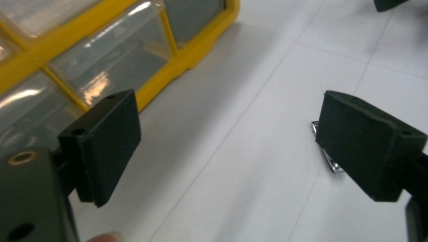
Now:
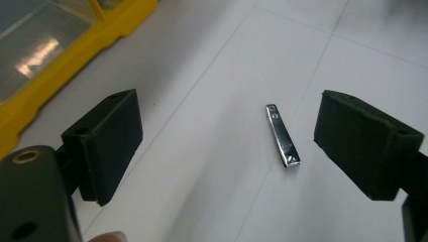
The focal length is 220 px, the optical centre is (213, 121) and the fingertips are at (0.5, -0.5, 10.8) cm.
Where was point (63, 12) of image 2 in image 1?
[146, 53]
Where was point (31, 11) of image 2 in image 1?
[125, 53]
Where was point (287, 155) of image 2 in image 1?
[334, 162]
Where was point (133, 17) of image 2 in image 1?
[198, 54]
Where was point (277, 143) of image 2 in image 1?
[324, 152]
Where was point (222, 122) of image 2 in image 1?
[273, 135]
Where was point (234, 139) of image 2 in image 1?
[285, 149]
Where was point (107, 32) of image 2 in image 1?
[179, 66]
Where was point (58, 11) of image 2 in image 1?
[142, 52]
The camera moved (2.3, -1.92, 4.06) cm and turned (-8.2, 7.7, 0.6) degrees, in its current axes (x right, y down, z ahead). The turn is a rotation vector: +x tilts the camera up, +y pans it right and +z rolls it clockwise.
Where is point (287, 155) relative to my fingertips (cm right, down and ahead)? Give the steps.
Match in image 1: (334, 162)
Lens distortion: small
With the camera's turn undone = (334, 162) rotated by (8.2, -7.7, -0.6) degrees = (297, 128)
Disparity in y = 128 − 155 = -27 px
Pixels from centre = 128 − 121 = 7 px
Depth = (focal length × move down − pixels from centre × move ahead) ÷ disparity = (220 × (-1.92) − 7 × 4.06) ÷ (-27) = (-422.4 − 28.42) ÷ (-27) = -450.82 ÷ (-27) = 16.7 cm
Right of the camera = (x − centre x) × depth ÷ focal length = (287 − 213) × 16.7 ÷ 220 = 5.6 cm
Down from the camera = (y − centre y) × depth ÷ focal length = (155 − 121) × 16.7 ÷ 220 = 2.6 cm
Offset = (right, down, depth) − fingertips = (5.6, 2.6, 16.7) − (0.5, -0.5, 10.8) = (5.1, 3.1, 5.9) cm
Between the fingers? no
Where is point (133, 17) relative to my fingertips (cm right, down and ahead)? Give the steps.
Match in image 1: (198, 54)
Lens distortion: small
With the camera's turn undone = (198, 54) rotated by (8.2, -7.7, -0.6) degrees = (165, 16)
Disparity in x = 165 − 133 = 32 px
Pixels from centre = 165 − 213 = -48 px
Depth = (focal length × move right − pixels from centre × move ahead) ÷ disparity = (220 × 2.3 − (-48) × 4.06) ÷ 32 = (506 − (-194.88)) ÷ 32 = 700.88 ÷ 32 = 21.9 cm
Right of the camera = (x − centre x) × depth ÷ focal length = (133 − 213) × 21.9 ÷ 220 = -8.0 cm
Down from the camera = (y − centre y) × depth ÷ focal length = (17 − 121) × 21.9 ÷ 220 = -10.4 cm
Offset = (right, down, depth) − fingertips = (-8.0, -10.4, 21.9) − (0.5, -0.5, 10.8) = (-8.5, -9.9, 11.1) cm
Between the fingers? no
